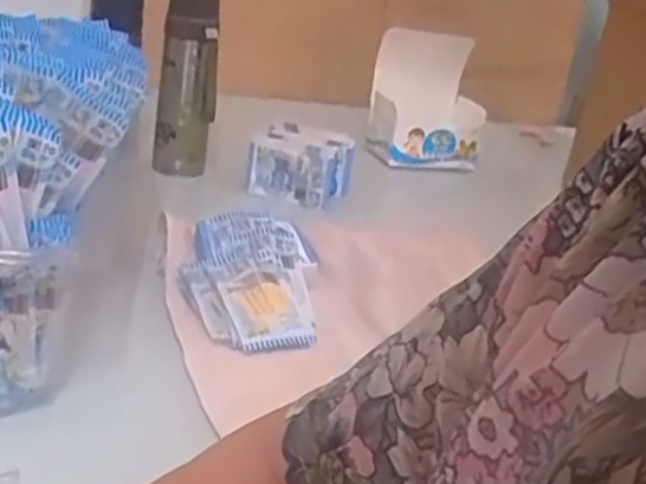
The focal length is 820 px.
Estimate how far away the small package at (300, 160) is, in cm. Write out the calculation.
Endpoints: (248, 156), (350, 178)
True span ≈ 13.1 cm
Apparent span = sqrt((350 - 248)^2 + (178 - 156)^2) = 104 px
Distance from the camera = focal length * true span / apparent span = 820 * 13.1 / 104 = 103.3 cm
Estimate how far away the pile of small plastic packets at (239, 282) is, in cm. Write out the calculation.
Endpoints: (247, 213), (247, 353)
True span ≈ 12.4 cm
Apparent span = 353 - 213 = 140 px
Distance from the camera = focal length * true span / apparent span = 820 * 12.4 / 140 = 72.6 cm
